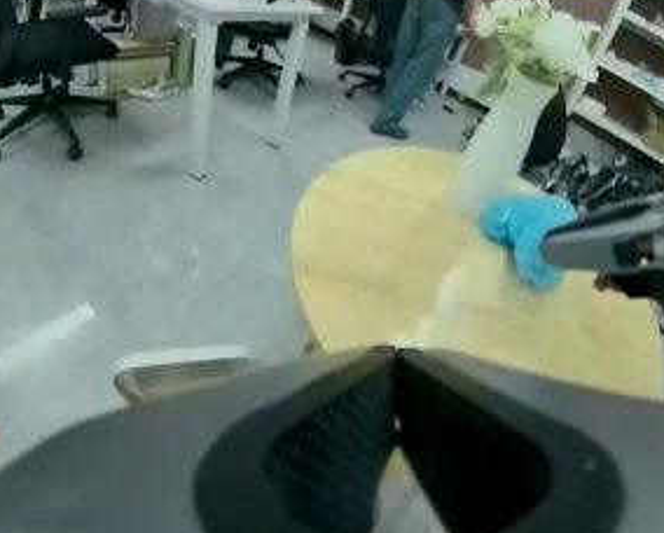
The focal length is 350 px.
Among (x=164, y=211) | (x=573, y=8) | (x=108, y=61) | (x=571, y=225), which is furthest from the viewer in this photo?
(x=573, y=8)

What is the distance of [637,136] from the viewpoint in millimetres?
2061

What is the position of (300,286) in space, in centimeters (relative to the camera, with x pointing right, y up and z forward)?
(-3.4, -2.2, 38.7)

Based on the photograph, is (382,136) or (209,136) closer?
(209,136)

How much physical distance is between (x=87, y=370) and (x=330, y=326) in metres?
0.892

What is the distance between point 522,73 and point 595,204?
8.046ft

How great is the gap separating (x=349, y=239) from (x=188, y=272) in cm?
90.9

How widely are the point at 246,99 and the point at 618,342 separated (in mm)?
2270

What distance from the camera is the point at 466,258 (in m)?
0.472

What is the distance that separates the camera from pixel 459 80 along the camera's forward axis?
10.227 feet

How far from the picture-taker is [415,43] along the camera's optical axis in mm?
1817

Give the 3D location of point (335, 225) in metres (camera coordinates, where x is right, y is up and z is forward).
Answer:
(0.004, 0.053, 0.459)

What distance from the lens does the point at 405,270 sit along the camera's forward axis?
0.435 meters

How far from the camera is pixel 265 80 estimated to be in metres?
2.350

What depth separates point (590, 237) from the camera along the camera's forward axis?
224 mm

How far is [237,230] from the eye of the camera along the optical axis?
1.376 m

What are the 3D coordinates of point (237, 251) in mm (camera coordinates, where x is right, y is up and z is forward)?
(-348, 49, 1311)

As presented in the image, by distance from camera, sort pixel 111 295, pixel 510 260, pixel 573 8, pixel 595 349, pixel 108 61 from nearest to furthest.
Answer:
pixel 595 349 → pixel 510 260 → pixel 111 295 → pixel 108 61 → pixel 573 8

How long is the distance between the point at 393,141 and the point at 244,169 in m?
1.088

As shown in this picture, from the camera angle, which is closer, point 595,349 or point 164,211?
point 595,349

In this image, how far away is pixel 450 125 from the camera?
8.813ft

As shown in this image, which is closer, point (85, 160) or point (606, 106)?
point (85, 160)

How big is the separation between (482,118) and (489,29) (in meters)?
3.117
